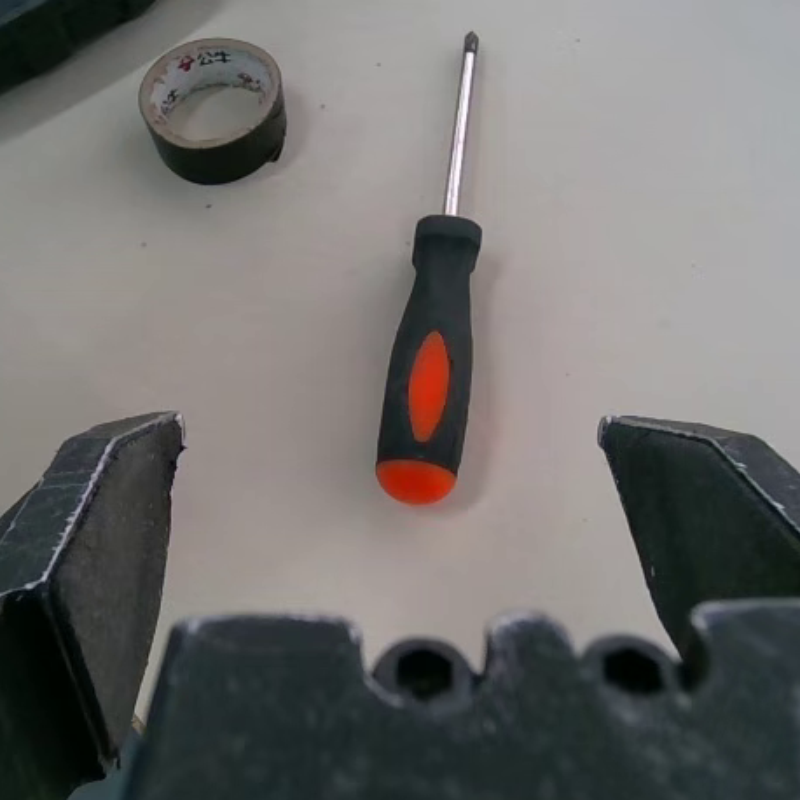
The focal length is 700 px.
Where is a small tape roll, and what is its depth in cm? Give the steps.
Pixel: (213, 62)
Endpoints: (151, 135), (281, 83)
Size in pixels = sqrt((281 - 151)^2 + (135 - 83)^2) = 140 px
Actual size ≈ 4.8 cm
Distance from the camera = focal length * actual size / size in pixels = 700 * 4.8 / 140 = 24.0 cm
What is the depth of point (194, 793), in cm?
4.2
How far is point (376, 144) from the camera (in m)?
0.247
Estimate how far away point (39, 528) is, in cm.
6.4
